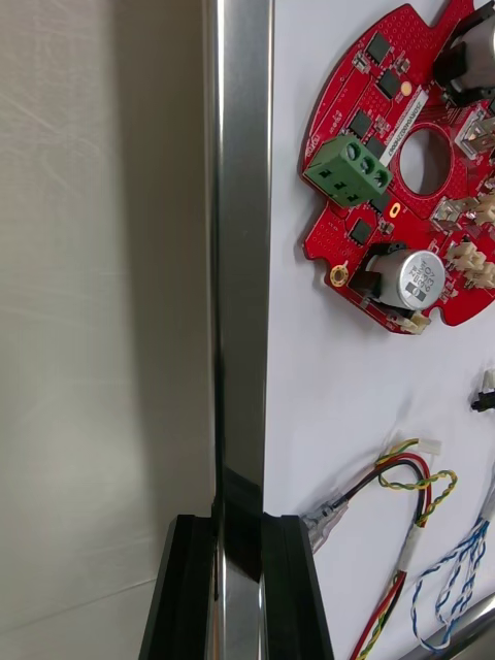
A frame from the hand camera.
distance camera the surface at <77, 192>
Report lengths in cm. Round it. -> 9 centimetres
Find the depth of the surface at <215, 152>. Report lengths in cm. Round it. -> 8 centimetres
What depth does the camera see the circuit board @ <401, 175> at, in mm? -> 130 millimetres
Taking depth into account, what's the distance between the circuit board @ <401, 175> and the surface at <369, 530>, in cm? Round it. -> 15 centimetres
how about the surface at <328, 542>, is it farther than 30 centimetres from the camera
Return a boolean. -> False
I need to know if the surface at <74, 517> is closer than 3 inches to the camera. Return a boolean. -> False
